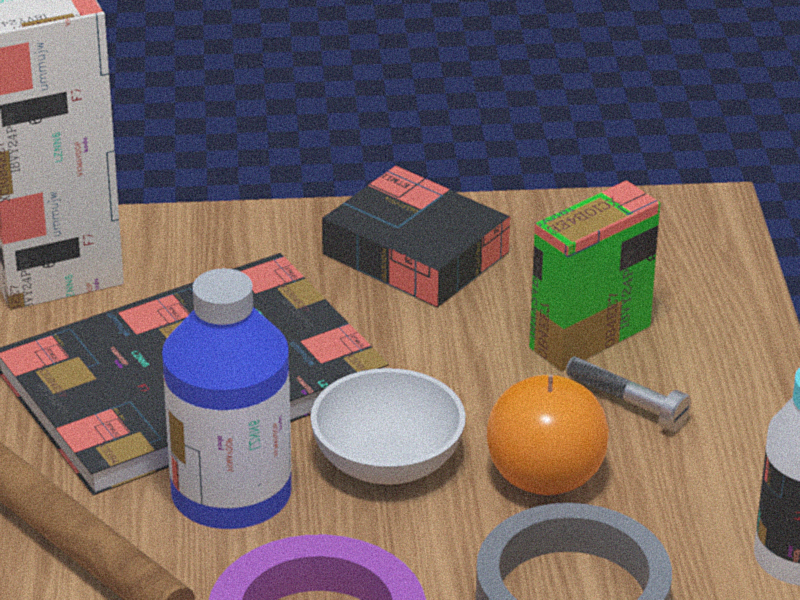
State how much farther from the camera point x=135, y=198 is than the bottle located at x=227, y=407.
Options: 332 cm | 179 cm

179 cm

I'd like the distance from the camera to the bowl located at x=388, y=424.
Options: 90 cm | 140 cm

140 cm

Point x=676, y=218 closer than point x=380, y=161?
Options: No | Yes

Yes

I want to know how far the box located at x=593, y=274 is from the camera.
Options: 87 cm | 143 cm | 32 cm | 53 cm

143 cm

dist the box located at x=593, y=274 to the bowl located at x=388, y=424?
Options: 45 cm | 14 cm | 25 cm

14 cm

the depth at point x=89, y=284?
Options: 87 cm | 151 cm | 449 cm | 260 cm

151 cm

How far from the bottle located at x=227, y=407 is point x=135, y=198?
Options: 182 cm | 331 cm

182 cm

